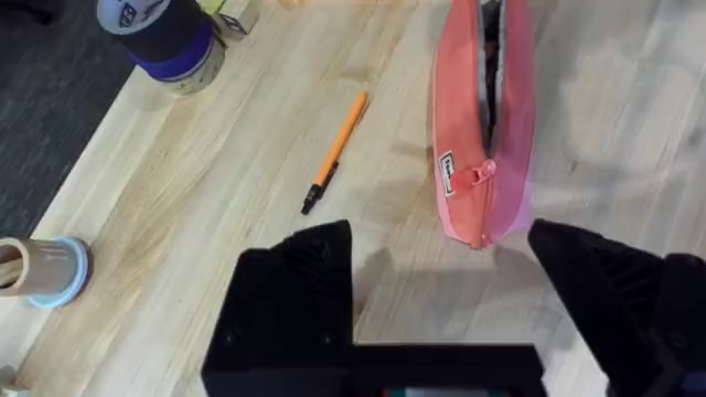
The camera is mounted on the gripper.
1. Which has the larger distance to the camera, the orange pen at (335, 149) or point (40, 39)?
Point (40, 39)
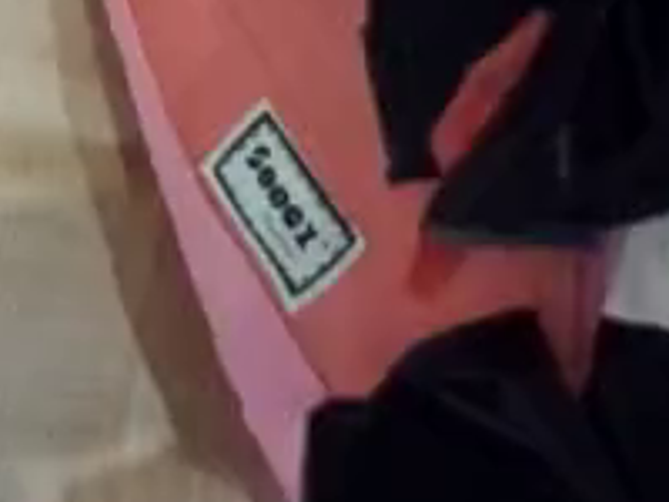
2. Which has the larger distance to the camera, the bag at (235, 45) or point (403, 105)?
The bag at (235, 45)
